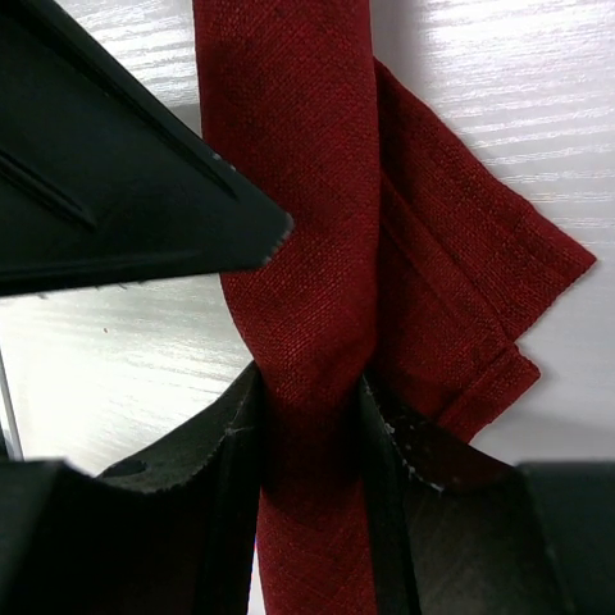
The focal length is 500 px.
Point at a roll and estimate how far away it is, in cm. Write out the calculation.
Pixel: (305, 256)
Edge pixels: (232, 313), (589, 269)
Size in pixels = sqrt((589 - 232)^2 + (313 - 269)^2) = 360 px
Physical size: about 8.5 cm
Depth = focal length * physical size / size in pixels = 500 * 8.5 / 360 = 11.8 cm
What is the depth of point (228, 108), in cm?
11.3
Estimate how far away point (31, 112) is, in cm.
7.8
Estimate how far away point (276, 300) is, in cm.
11.9
